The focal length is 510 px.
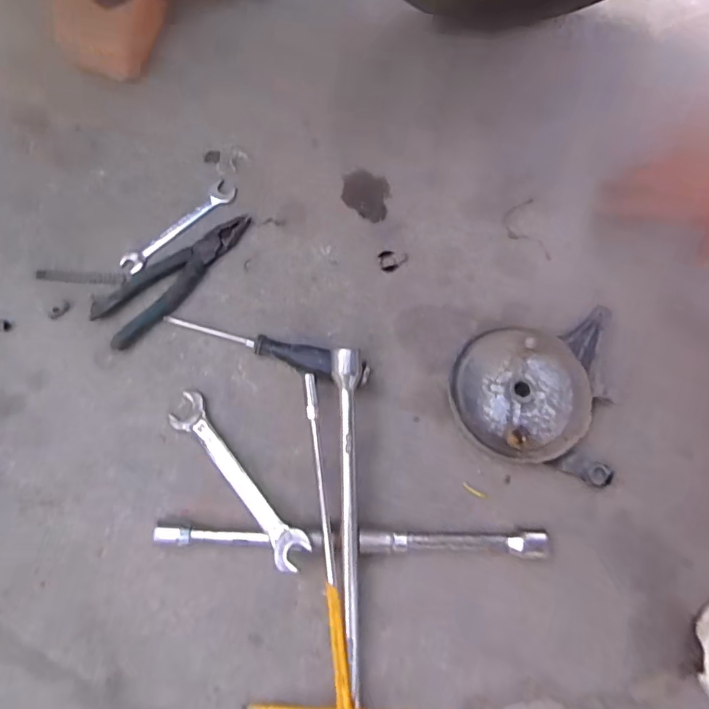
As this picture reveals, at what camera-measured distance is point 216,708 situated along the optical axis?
46.6 centimetres

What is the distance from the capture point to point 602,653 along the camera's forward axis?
1.619 ft

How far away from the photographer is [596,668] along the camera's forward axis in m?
0.491

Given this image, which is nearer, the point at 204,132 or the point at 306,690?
the point at 306,690

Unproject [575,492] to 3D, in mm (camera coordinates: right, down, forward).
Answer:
(202, 124, 510)

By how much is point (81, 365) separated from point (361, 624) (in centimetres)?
36.2

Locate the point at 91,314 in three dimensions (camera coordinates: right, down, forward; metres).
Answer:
(-0.272, -0.042, 0.505)

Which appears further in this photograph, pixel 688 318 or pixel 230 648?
pixel 688 318

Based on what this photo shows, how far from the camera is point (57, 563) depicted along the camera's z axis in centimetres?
48.1

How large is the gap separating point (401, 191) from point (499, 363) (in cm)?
21.0

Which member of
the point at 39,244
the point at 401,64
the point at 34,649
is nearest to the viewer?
the point at 34,649

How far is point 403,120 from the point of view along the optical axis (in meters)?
0.570

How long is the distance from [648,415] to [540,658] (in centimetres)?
24.1

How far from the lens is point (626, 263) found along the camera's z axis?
551 millimetres

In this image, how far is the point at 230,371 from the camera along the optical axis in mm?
515

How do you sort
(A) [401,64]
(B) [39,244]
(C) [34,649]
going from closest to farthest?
1. (C) [34,649]
2. (B) [39,244]
3. (A) [401,64]

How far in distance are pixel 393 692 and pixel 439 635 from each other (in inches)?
2.43

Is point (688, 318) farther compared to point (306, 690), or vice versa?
point (688, 318)

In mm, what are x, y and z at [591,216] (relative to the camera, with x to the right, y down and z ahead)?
(248, -149, 552)

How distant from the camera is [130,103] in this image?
0.544 metres

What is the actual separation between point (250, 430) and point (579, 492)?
314mm

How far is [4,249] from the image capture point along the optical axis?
20.43 inches

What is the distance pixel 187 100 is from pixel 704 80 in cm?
56.8
